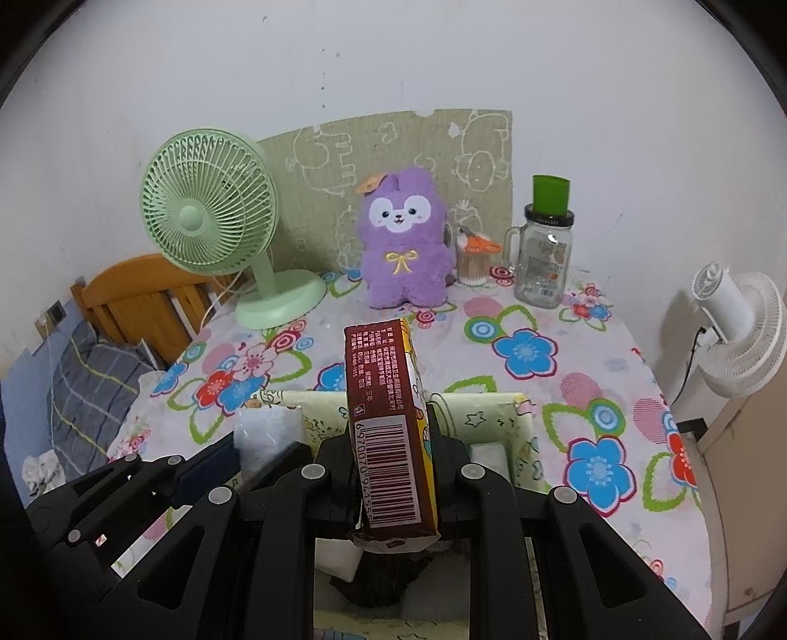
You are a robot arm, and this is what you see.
Reading the scene right to left like a line of text, which comes first, the green desk fan or the purple plush toy?

the purple plush toy

Which side of the purple plush toy is the inner side, facing the green desk fan, in the image, right or left?

left

Would a student be correct in claiming the camera is closer to the green desk fan than to the purple plush toy?

yes

